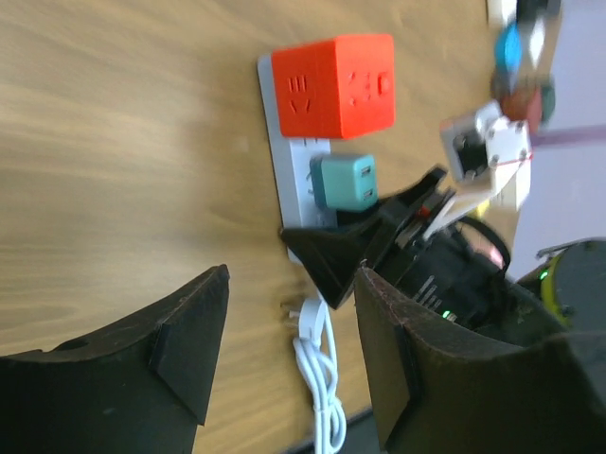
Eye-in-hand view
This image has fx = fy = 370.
Question: Suppose the picture is drawn on a screen starting at its top row. Which shows up first, the orange cube adapter at x=333, y=85 or the teal plug at x=346, y=183?
Answer: the orange cube adapter

Question: If you swept your eyes up from the bottom edge of the picture, which of the teal plug at x=346, y=183 or the orange cube adapter at x=333, y=85 would you come to first?
Answer: the teal plug

